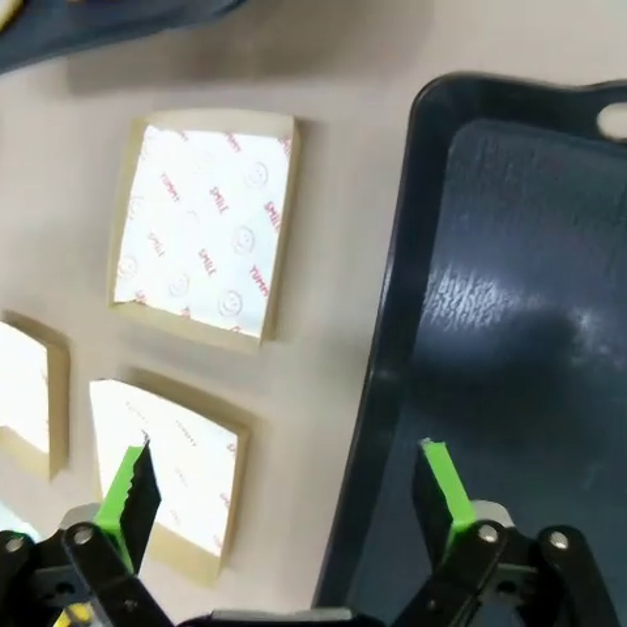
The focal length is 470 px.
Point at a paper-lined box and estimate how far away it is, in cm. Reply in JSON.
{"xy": [200, 225], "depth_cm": 32.5}
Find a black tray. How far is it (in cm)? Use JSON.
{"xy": [540, 273], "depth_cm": 22.6}
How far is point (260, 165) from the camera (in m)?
0.296
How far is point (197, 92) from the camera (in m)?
0.313
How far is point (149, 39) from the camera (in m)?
0.328
